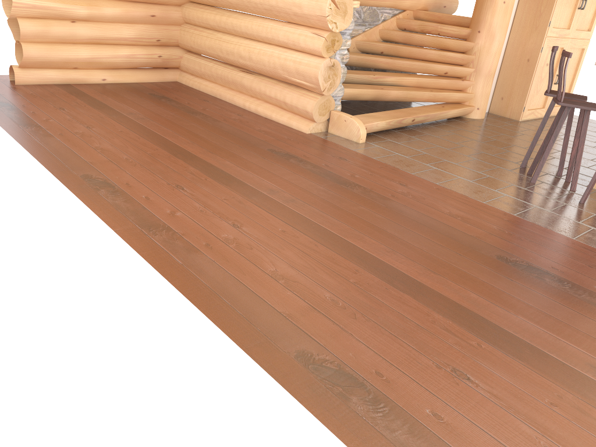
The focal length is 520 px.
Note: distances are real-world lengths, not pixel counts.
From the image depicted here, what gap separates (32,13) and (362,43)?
4.56 meters

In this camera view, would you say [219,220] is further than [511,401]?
Yes

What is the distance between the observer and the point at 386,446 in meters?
2.04

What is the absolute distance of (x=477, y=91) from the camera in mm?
8062

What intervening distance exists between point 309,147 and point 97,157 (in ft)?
7.25

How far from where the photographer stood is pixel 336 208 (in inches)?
165

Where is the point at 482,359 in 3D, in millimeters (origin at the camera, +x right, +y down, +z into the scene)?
(932, 688, 2612)

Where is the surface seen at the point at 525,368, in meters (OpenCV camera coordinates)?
(1.14, 0.73, 2.59)

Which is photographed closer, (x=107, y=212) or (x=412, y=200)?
(x=107, y=212)

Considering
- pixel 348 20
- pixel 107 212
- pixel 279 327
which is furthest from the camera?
pixel 348 20

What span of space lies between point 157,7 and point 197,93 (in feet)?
4.50

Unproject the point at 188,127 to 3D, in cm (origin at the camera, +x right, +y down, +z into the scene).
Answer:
(-124, -108, 583)

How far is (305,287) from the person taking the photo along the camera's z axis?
3035mm

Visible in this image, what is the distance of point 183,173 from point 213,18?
361 cm

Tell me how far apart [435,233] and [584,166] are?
11.4 feet

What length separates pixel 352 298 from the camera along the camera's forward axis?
298cm

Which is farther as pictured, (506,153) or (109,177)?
(506,153)

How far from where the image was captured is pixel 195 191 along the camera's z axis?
13.7ft

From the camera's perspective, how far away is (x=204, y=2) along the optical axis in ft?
24.1

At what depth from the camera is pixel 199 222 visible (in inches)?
144

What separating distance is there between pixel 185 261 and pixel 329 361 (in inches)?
45.8

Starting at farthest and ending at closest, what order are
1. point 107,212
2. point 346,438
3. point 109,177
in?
point 109,177
point 107,212
point 346,438

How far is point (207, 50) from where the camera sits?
744cm
